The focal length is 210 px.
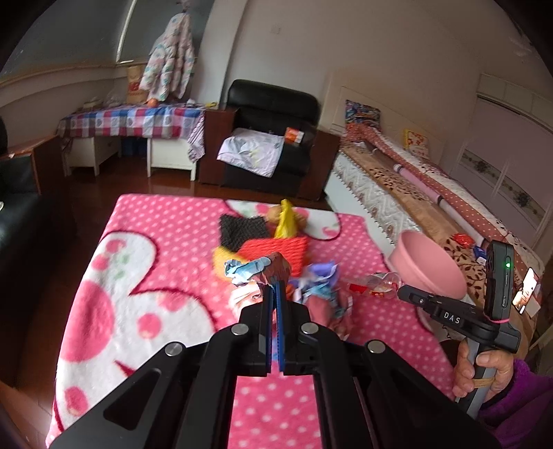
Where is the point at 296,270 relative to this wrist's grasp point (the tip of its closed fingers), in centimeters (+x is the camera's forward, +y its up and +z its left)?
(10.0, -0.5, -2.3)

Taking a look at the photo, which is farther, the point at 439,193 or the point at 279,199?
the point at 279,199

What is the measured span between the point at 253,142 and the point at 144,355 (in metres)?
1.33

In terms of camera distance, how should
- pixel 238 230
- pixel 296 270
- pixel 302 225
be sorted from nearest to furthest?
pixel 296 270, pixel 238 230, pixel 302 225

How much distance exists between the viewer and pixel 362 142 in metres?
1.55

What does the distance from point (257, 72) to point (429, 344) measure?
6.961 ft

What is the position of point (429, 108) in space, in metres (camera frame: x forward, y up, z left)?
(1.675, 1.478, -1.819)

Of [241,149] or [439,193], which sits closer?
[439,193]

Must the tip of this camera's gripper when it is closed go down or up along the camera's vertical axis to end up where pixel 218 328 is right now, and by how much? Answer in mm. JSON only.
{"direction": "down", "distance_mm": 68}

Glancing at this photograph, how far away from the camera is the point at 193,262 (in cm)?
27.5

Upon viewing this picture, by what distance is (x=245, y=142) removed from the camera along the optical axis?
126.6cm

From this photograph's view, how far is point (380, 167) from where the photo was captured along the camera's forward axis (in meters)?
1.10

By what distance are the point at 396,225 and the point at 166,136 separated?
4.720ft

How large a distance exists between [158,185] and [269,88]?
1.22 metres

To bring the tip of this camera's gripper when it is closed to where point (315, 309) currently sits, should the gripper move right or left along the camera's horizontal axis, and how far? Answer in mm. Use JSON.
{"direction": "right", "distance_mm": 44}

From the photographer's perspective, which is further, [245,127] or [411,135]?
[411,135]

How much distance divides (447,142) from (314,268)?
3147mm

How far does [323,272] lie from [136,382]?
21.7cm

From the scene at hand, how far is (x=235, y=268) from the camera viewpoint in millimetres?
142

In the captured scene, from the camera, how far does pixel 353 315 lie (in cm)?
26.8

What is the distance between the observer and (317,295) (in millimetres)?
226

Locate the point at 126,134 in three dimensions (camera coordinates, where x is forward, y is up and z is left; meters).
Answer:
(1.094, 0.697, 1.033)

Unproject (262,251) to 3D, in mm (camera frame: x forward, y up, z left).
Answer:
(264, -22, 16)

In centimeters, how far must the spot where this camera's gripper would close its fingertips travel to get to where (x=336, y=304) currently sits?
12.7

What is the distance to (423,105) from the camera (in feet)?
5.43

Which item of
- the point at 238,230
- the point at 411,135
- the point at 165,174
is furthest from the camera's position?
the point at 411,135

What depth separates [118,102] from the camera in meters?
1.18
